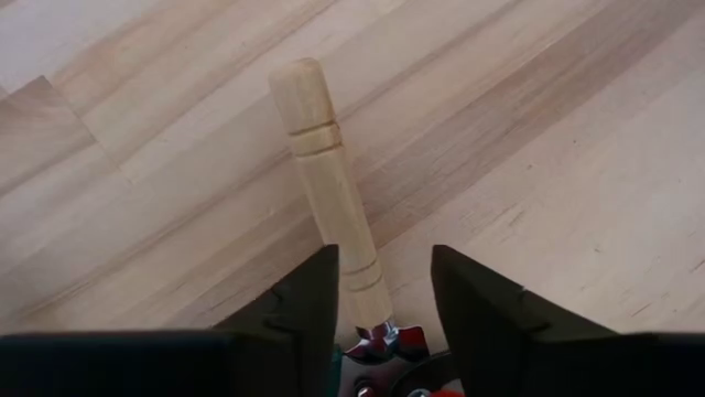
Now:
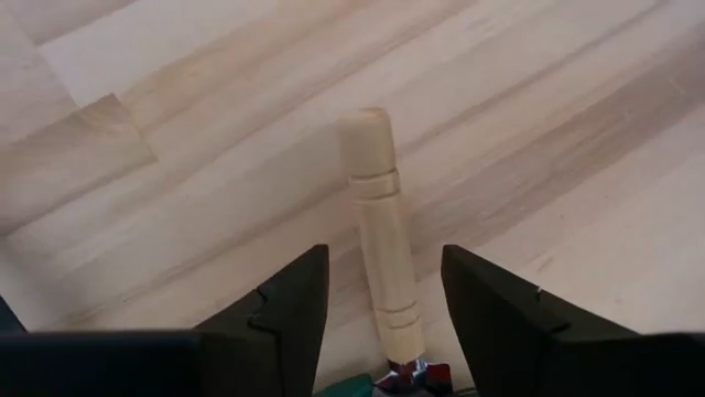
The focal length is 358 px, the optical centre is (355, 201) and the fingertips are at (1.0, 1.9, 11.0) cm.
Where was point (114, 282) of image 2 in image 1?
[66, 272]
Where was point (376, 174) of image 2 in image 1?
[311, 128]
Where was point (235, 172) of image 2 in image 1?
[179, 147]
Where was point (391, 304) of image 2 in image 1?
[349, 266]
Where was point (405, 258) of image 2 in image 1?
[357, 213]
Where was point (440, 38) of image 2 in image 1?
out of view
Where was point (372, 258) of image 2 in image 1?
[321, 215]
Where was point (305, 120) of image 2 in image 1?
[247, 86]
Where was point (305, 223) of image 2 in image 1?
[257, 193]
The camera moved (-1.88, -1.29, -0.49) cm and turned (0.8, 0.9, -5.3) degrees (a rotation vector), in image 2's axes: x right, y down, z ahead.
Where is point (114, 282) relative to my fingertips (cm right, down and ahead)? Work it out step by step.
In image 1: (66, 272)
Lens distortion: small
Without the rotation = (66, 272) rotated by (-0.8, -0.9, 5.3) degrees = (50, 250)
Parallax in x = 50 - 114 = -64 px
Pixels from centre = 50 - 355 = -305 px
Depth = (focal length * move right - pixels from centre * move ahead) / parallax = (358 * (-1.88) - (-305) * (-0.49)) / (-64) = (-673.04 - 149.45) / (-64) = -822.49 / (-64) = 12.9 cm
Right of the camera = (x - centre x) * depth / focal length = (114 - 355) * 12.9 / 358 = -8.7 cm
Down from the camera = (y - centre y) * depth / focal length = (282 - 201) * 12.9 / 358 = 2.9 cm
Offset = (right, down, depth) - fingertips = (-8.7, 2.9, 12.9) - (1.0, 1.9, 11.0) = (-9.7, 1.0, 1.9) cm
If I closed now, would that point be between the fingertips? no
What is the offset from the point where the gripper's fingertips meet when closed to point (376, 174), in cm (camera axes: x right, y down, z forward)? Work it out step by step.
In image 1: (311, 128)
Lens distortion: small
Without the rotation = (311, 128) rotated by (-0.8, -0.9, 5.3) degrees = (312, 129)
Parallax in x = 312 - 376 = -64 px
Pixels from centre = 312 - 355 = -43 px
Depth = (focal length * move right - pixels from centre * move ahead) / parallax = (358 * (-1.88) - (-43) * (-0.49)) / (-64) = (-673.04 - 21.07) / (-64) = -694.11 / (-64) = 10.8 cm
Right of the camera = (x - centre x) * depth / focal length = (376 - 355) * 10.8 / 358 = 0.6 cm
Down from the camera = (y - centre y) * depth / focal length = (174 - 201) * 10.8 / 358 = -0.8 cm
Offset = (right, down, depth) - fingertips = (0.6, -0.8, 10.8) - (1.0, 1.9, 11.0) = (-0.4, -2.7, -0.2) cm
If I closed now, would that point be between the fingertips? no
